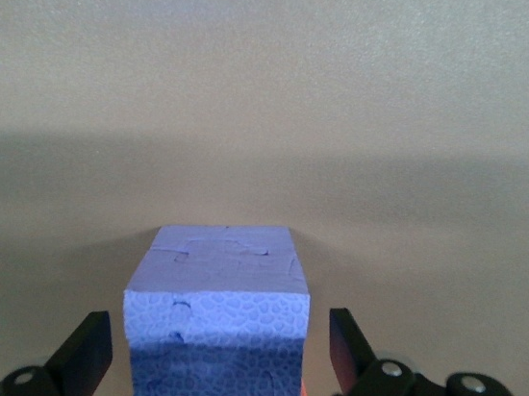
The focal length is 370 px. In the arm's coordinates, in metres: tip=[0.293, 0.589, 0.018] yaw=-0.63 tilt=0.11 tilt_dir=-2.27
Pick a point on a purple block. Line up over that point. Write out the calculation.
Purple block: at (215, 317)
Where the gripper would land: (222, 314)
Error right in the image ≈ 0.001 m
Error up in the image ≈ 0.023 m
Image right, in the arm's axes = (cos(yaw), sin(yaw)) = (cos(-0.63), sin(-0.63)) = (0.808, -0.589)
Image up, in the arm's axes = (-sin(yaw), cos(yaw)) = (0.589, 0.808)
Move = error right × image right + error up × image up = 0.001 × (0.808, -0.589) + 0.023 × (0.589, 0.808) = (0.014, 0.018) m
New position = tip + move = (0.293, 0.589) + (0.014, 0.018) = (0.307, 0.607) m
Length of the move = √(0.014² + 0.018²) = 0.023 m
Lined up before moving (within 0.02 m)? 0.023 ≥ 0.02, so no
